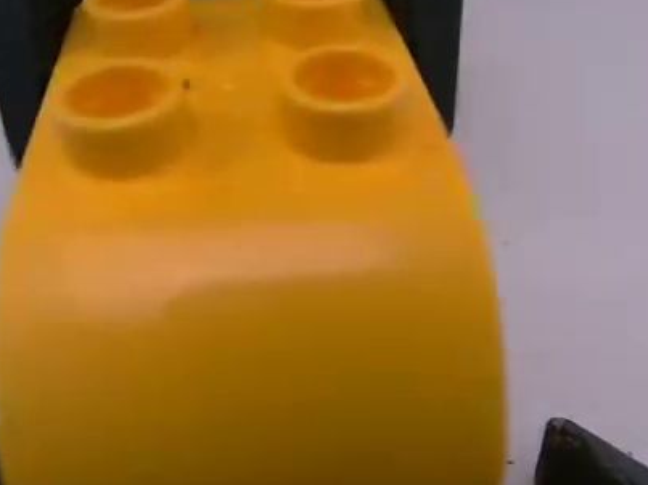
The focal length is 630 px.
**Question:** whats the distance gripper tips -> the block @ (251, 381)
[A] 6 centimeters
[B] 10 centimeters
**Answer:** [A] 6 centimeters

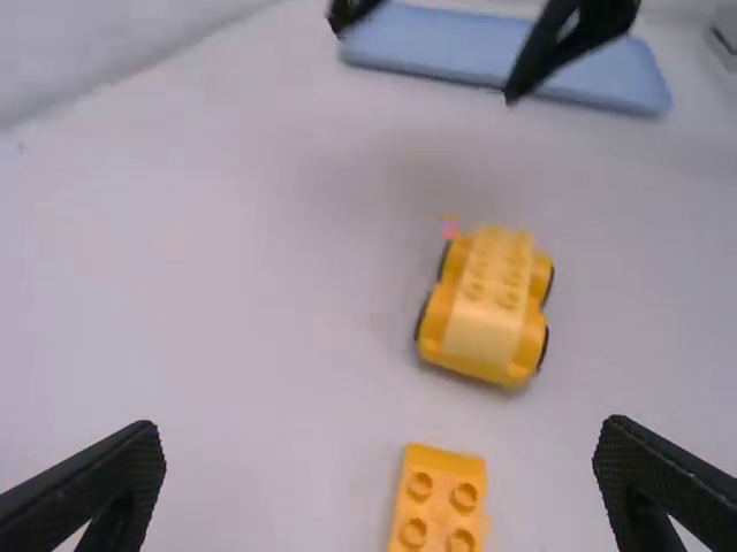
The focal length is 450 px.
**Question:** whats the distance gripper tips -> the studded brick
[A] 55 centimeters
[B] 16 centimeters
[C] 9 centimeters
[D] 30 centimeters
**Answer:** [C] 9 centimeters

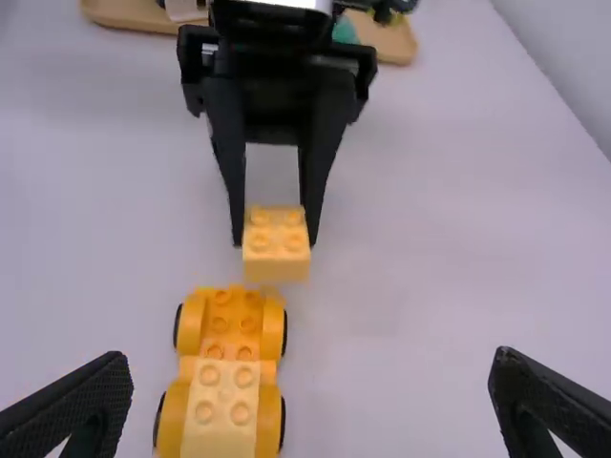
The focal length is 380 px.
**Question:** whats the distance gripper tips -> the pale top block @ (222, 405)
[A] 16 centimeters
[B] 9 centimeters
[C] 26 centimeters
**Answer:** [B] 9 centimeters

